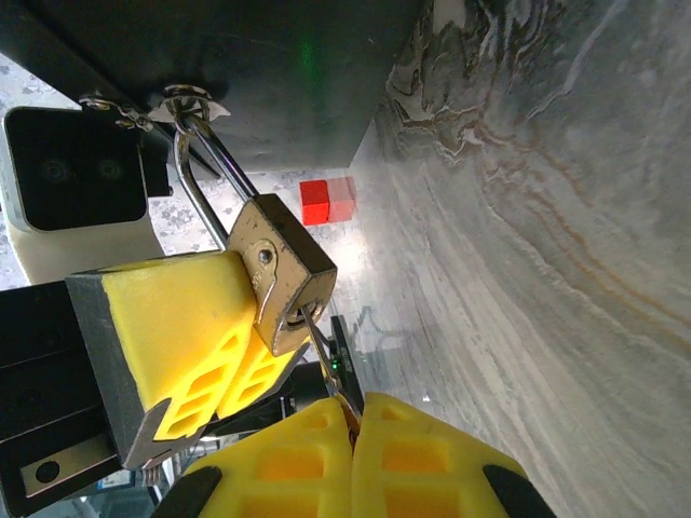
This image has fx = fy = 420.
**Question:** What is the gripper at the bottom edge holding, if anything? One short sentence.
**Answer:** It is holding a key that is at the padlock's keyhole.

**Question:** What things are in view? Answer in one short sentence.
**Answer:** A padlock hanging from a dark panel, a key, yellow gripper fingers, a red block and a grey marbled surface are in view.

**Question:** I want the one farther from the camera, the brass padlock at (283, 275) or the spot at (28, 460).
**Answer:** The spot at (28, 460) is further away.

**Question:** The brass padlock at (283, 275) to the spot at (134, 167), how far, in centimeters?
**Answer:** Somewhere around 11.0 cm.

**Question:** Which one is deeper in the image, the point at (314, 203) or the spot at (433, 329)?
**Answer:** The point at (314, 203) is further.

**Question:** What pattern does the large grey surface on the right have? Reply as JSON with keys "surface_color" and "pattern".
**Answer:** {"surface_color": "grey", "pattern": "marble-like veins"}

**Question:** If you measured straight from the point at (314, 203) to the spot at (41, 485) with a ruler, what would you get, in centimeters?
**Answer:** My estimate is 36.3 cm.

